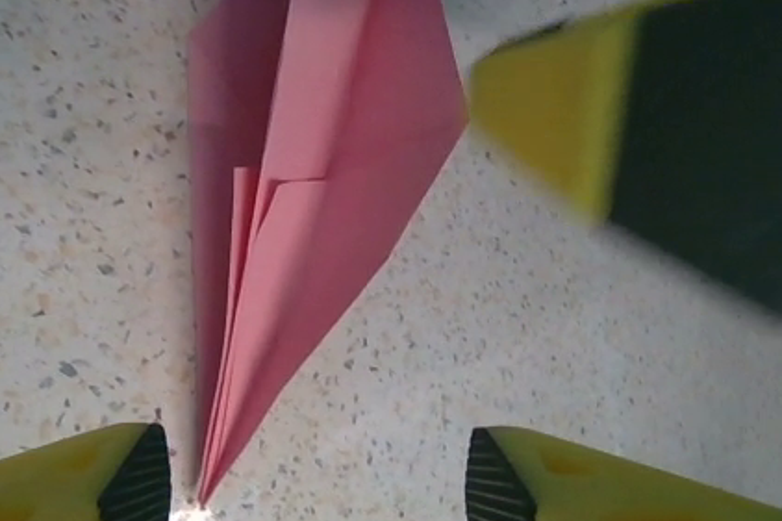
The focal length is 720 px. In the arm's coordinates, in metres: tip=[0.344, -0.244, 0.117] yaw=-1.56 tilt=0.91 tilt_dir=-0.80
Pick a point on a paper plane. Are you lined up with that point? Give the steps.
Paper plane: pixel (317, 162)
Where the gripper would land, going straight down: (17, 372)
Error right in the picture: about 0.084 m
Error up in the picture: about 0.057 m
Picture right, in the arm's axes = (cos(yaw), sin(yaw)) = (cos(-1.56), sin(-1.56)) = (0.011, -1.000)
Picture up, in the arm's axes = (-sin(yaw), cos(yaw)) = (1.000, 0.011)
Move = error right * picture right + error up * picture up = 0.084 * (0.011, -1.000) + 0.057 * (1.000, 0.011) = (0.058, -0.083) m
New position = tip + move = (0.344, -0.244) + (0.058, -0.083) = (0.402, -0.327) m
Distance to move = sqrt(0.058^2 + (-0.083)^2) = 0.101 m
Lined up (within 0.02 m)? 0.101 >= 0.02, so no
